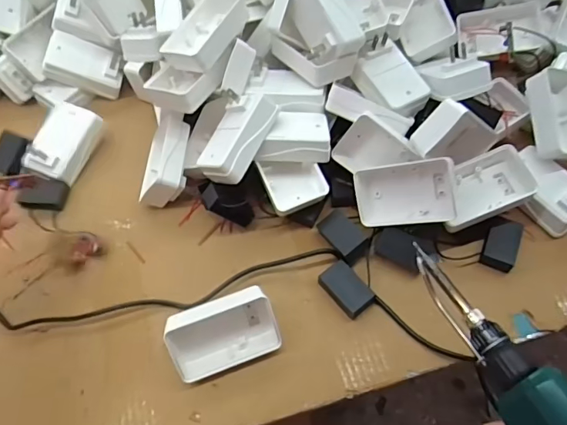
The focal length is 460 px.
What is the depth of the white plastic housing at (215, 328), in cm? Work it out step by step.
Endpoints: (169, 354), (274, 314)
Physical size ≈ 9.7 cm
Size in the image = √((274 - 169)² + (354 - 314)²) = 112 px
Depth = focal length · physical size / size in the image = 460 · 9.7 / 112 = 39.8 cm
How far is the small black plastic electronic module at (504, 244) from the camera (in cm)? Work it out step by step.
Endpoints: (512, 221), (498, 271)
Physical size ≈ 4.9 cm
Size in the image = √((512 - 498)² + (271 - 221)²) = 52 px
Depth = focal length · physical size / size in the image = 460 · 4.9 / 52 = 43.3 cm
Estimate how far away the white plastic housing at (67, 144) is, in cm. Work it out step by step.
Endpoints: (85, 108), (44, 176)
Physical size ≈ 8.7 cm
Size in the image = √((85 - 44)² + (176 - 108)²) = 79 px
Depth = focal length · physical size / size in the image = 460 · 8.7 / 79 = 50.7 cm
